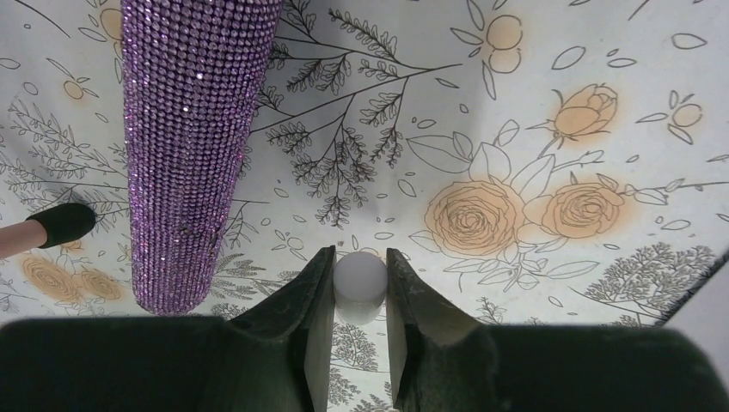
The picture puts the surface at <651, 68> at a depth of 0.110 meters.
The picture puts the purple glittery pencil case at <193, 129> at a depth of 0.114 meters.
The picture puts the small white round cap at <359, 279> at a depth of 0.126 meters.
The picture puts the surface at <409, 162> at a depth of 0.144 meters.
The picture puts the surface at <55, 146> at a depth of 0.178 meters.
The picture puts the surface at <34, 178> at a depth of 0.194 meters.
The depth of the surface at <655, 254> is 0.145 meters.
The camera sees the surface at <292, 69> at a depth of 0.133 meters.
